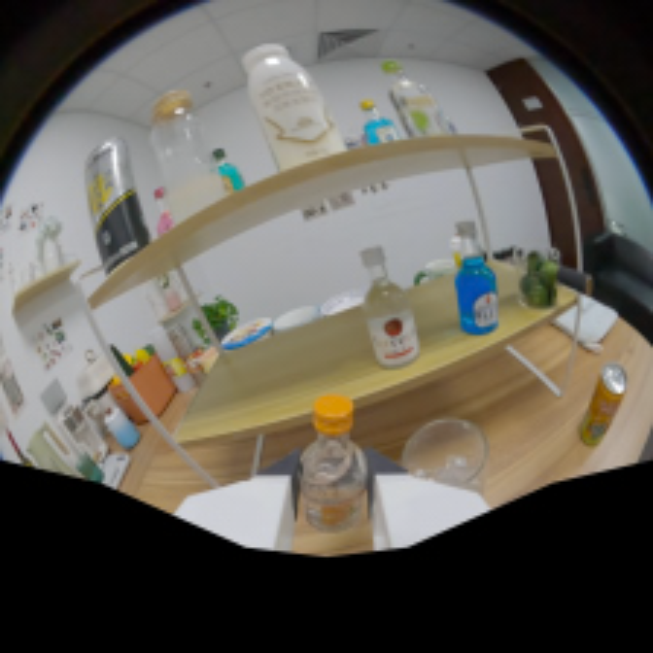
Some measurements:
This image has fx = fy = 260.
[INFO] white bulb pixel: not in frame
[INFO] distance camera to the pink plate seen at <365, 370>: not in frame
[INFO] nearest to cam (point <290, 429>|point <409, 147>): point <409, 147>
